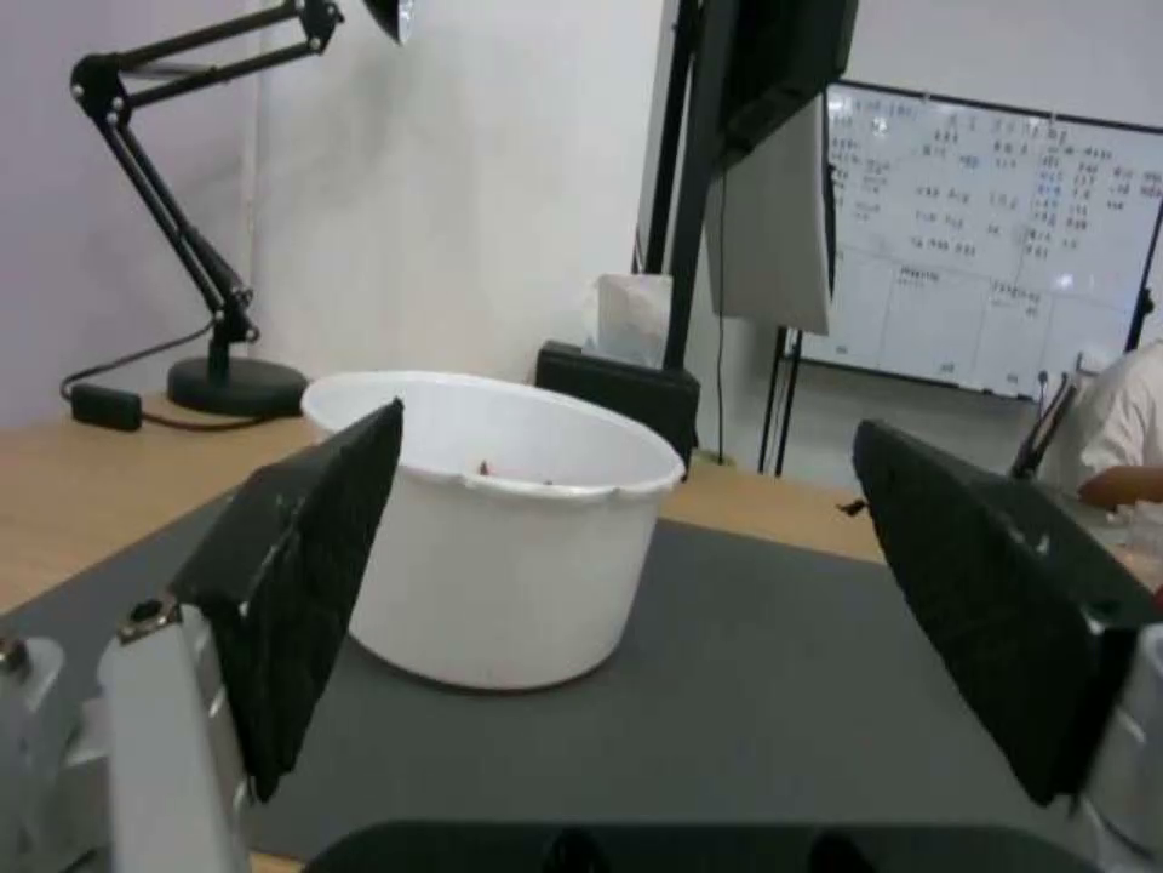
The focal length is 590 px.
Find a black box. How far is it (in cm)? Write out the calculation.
Position in the image: (660, 398)
Edges: (545, 343), (694, 422)
Size in pixels = √((694 - 545)² + (422 - 343)²) = 169 px
True size ≈ 20.4 cm
Distance = focal length × true size / size in pixels = 590 × 20.4 / 169 = 71.2 cm
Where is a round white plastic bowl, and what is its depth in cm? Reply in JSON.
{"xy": [503, 574], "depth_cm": 28.7}
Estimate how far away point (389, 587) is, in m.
0.298
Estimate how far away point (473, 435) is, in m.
0.474
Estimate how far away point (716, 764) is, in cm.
29.4
